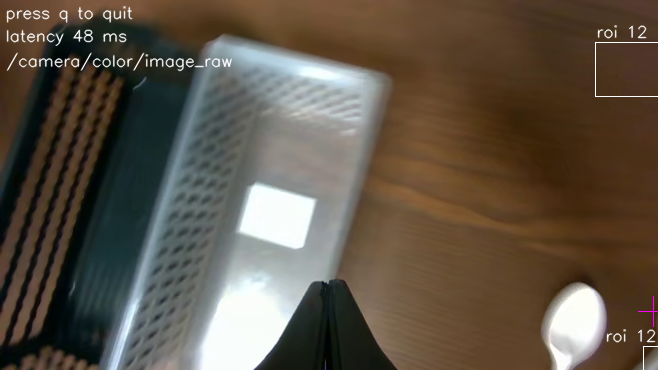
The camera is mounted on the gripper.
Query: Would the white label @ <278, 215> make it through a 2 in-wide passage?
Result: no
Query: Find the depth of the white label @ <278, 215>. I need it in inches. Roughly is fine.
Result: 12
